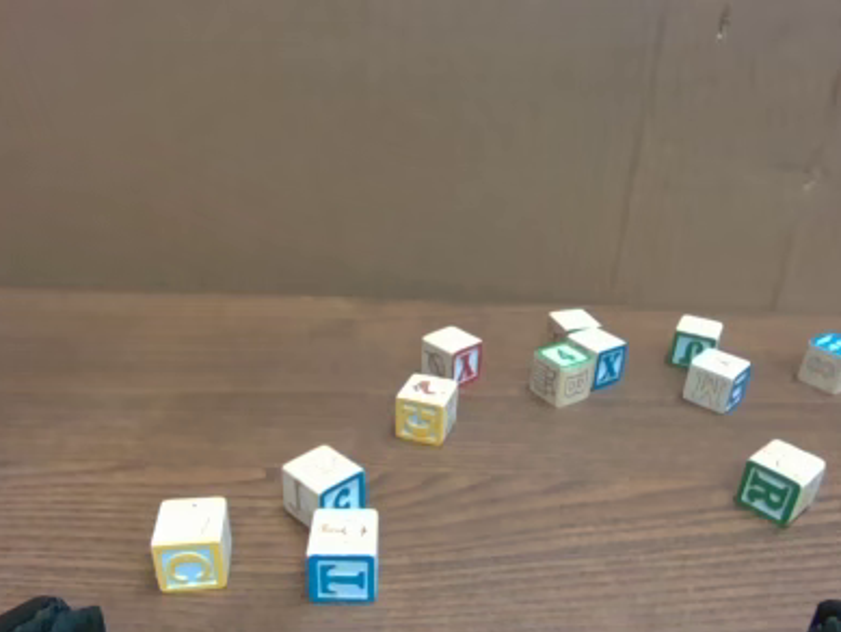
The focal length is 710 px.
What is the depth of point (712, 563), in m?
0.347
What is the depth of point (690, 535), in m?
0.364
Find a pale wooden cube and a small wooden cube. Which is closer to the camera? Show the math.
Pale wooden cube: at (323, 479), depth ≈ 34.5 cm
Small wooden cube: at (342, 548), depth ≈ 30.6 cm
Compare the depths: 30.6 < 34.5
Answer: small wooden cube
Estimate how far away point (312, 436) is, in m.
0.432
